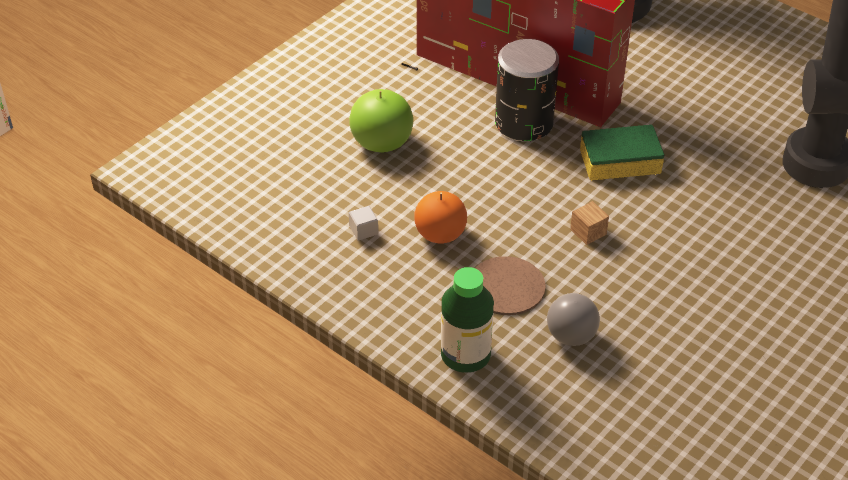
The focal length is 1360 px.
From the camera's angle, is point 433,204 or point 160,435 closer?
point 433,204

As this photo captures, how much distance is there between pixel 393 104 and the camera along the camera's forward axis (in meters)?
1.642

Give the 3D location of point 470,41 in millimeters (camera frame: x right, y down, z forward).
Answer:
(60, -256, 1749)

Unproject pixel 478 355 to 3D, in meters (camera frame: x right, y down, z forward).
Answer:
(0.057, 0.122, 1.428)

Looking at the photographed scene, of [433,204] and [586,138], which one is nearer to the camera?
[433,204]

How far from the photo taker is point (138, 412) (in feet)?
7.634

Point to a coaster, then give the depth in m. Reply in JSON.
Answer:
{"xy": [512, 284], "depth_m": 1.527}

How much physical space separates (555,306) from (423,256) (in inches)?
7.49

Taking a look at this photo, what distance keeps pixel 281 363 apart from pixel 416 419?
269 millimetres

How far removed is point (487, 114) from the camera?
1737 mm

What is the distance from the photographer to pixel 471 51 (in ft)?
5.772

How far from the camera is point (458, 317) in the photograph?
4.544ft

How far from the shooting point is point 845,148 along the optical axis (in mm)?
1640

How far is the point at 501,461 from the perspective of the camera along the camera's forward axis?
1394mm

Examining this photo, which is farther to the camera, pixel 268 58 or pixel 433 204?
pixel 268 58

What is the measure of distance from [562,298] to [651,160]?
27.9 centimetres

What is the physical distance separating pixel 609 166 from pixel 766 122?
0.783ft

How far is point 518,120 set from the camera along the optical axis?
65.82 inches

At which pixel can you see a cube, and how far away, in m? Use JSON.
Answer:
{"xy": [589, 222], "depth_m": 1.558}
